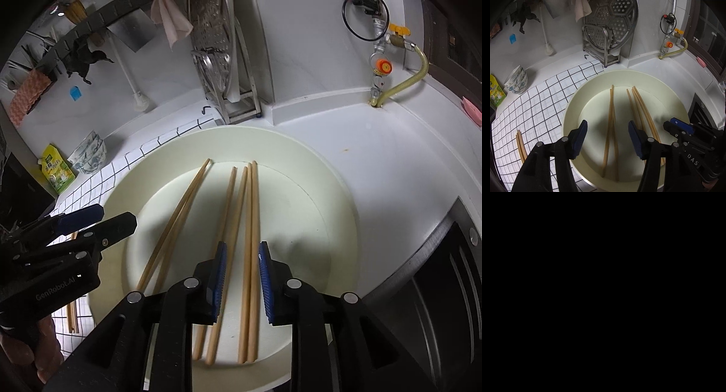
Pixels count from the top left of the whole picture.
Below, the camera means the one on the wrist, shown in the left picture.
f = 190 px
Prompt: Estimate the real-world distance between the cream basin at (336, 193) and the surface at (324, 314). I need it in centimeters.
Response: Close to 11.6 cm.

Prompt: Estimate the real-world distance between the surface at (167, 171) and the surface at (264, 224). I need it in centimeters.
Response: Close to 16.4 cm.

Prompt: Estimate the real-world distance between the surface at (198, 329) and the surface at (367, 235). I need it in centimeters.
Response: Close to 21.8 cm.

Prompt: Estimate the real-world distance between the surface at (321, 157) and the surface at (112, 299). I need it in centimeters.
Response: Close to 28.2 cm.

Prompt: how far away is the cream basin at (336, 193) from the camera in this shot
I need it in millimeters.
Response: Approximately 152 mm.

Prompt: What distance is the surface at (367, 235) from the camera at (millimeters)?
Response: Roughly 188 mm from the viewpoint.

